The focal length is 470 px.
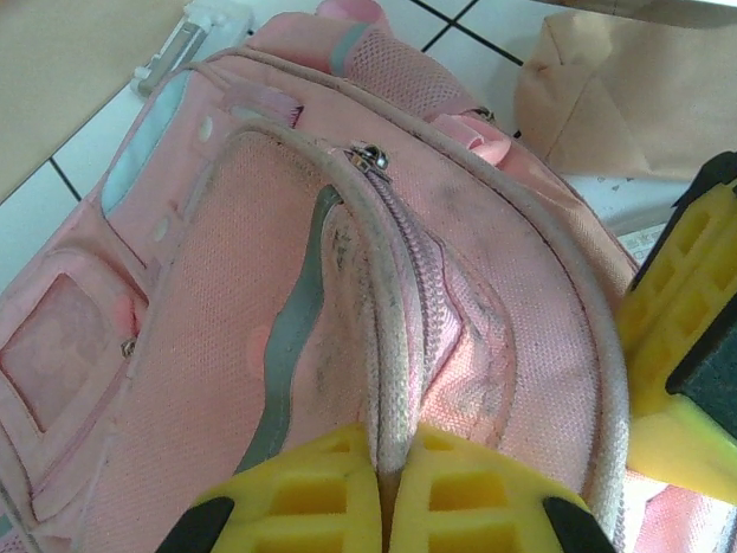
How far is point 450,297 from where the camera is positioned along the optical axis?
9.5cm

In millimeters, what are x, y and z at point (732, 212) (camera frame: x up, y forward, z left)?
(12, 90, -71)

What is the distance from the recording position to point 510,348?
3.71 inches

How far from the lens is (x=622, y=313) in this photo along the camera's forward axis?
11.3cm

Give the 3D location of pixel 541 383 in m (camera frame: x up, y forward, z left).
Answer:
(-0.021, 0.091, -0.034)

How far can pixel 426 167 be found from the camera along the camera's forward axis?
4.77 inches

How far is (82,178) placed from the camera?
0.391 meters

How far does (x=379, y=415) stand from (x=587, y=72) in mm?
273

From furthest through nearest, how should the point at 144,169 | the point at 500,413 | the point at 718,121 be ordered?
the point at 144,169 > the point at 718,121 > the point at 500,413

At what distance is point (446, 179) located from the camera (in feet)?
0.386

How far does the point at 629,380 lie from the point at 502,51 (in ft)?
0.956

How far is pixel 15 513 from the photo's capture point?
278 mm

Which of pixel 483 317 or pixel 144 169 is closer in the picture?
pixel 483 317

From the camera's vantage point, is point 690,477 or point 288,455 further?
point 690,477

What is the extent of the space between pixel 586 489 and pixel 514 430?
0.015 meters

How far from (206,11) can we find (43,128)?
171 millimetres

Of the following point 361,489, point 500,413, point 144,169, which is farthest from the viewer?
point 144,169

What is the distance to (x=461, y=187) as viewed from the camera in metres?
0.115

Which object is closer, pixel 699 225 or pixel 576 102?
pixel 699 225

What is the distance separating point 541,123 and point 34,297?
1.120 ft

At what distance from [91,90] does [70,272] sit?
0.607 feet

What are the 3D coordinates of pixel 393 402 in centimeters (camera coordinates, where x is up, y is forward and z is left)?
(-1.9, 7.2, -0.4)

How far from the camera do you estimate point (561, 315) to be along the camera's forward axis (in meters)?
0.096
